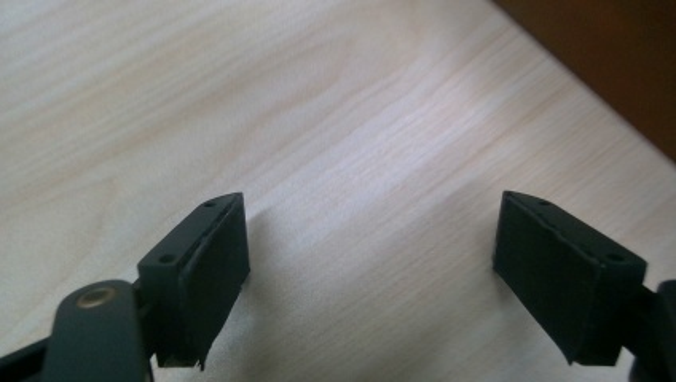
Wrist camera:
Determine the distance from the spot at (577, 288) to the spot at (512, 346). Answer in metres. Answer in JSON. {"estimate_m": 0.045}
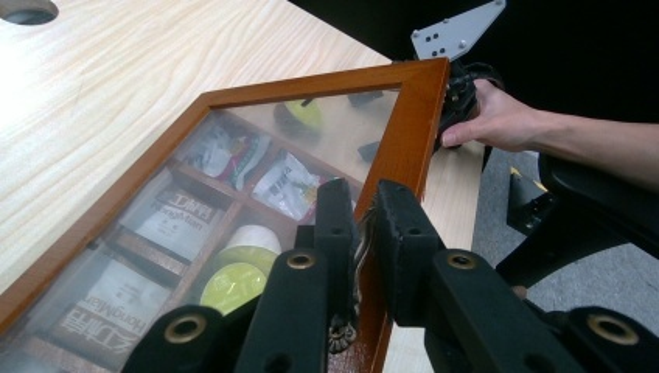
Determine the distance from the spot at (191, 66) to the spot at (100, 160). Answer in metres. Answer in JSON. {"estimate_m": 0.149}
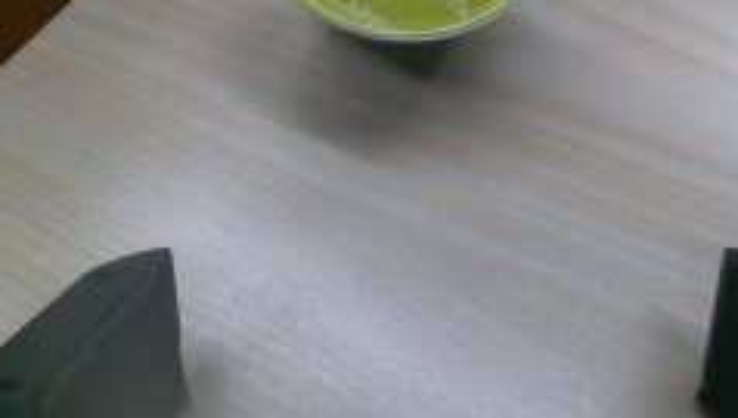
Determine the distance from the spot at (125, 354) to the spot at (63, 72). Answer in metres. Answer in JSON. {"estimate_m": 0.083}
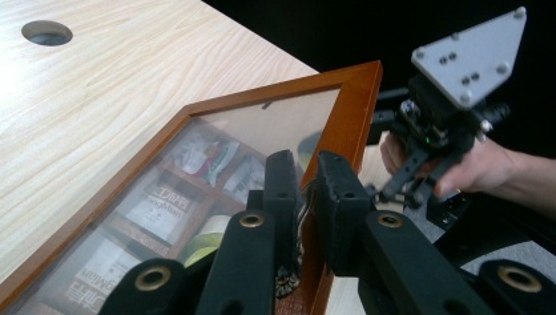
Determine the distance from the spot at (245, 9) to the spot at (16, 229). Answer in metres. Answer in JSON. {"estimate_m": 0.615}
